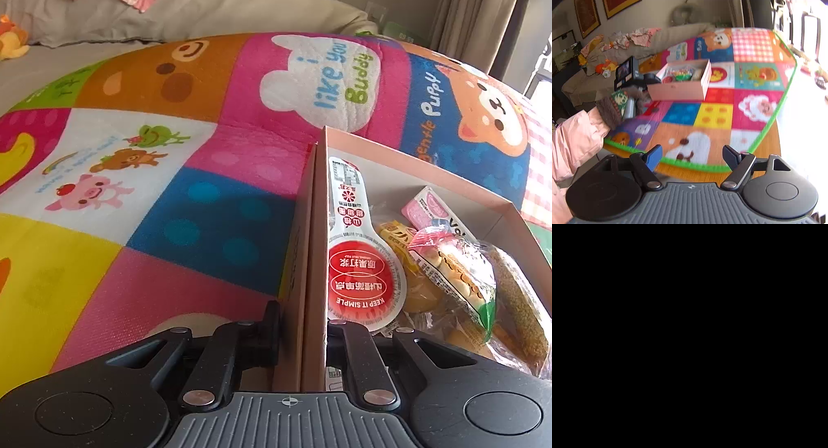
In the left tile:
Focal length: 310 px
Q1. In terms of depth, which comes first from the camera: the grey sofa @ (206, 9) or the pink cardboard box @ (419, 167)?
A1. pink cardboard box

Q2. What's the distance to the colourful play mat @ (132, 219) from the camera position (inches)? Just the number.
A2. 7.6

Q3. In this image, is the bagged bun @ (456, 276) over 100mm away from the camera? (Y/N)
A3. Y

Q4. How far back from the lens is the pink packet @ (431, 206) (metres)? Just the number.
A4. 0.209

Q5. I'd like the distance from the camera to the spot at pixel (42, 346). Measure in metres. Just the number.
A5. 0.112

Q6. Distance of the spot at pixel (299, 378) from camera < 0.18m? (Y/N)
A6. Y

